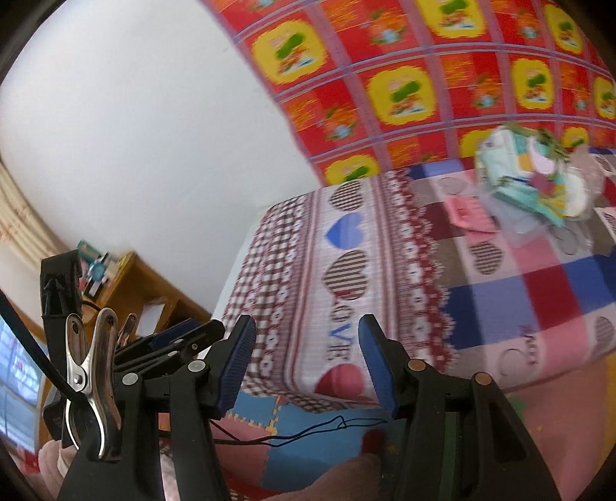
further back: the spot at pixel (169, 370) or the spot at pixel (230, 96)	The spot at pixel (230, 96)
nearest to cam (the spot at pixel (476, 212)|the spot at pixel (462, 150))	The spot at pixel (476, 212)
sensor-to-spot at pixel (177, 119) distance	41.1 cm
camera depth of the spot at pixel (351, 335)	27.6 cm
